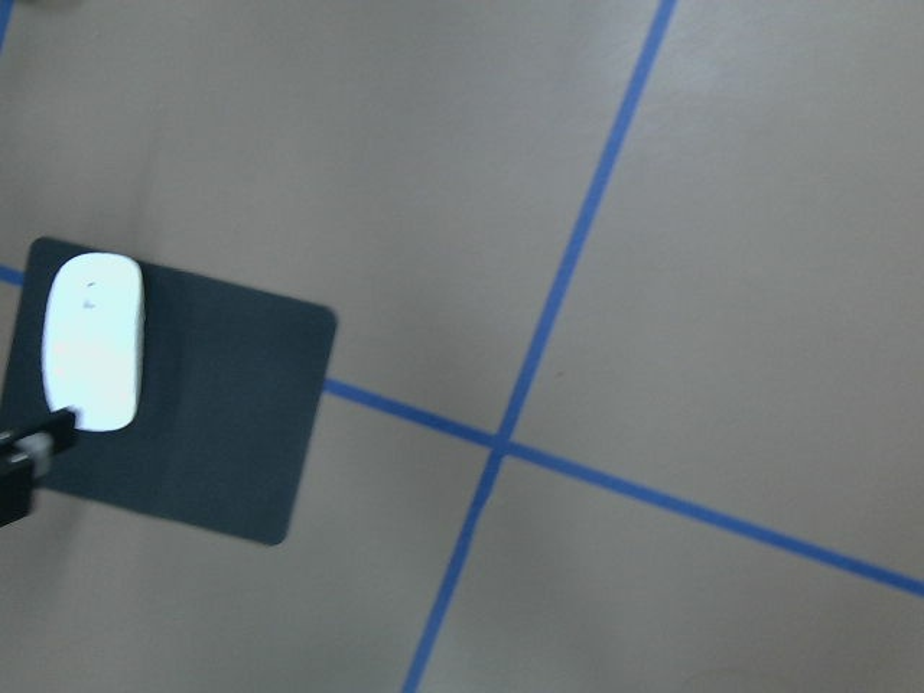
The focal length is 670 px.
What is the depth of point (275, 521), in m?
0.426
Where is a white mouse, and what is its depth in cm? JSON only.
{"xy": [94, 311], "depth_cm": 39.6}
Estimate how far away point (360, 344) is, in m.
0.424
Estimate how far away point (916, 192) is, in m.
0.425
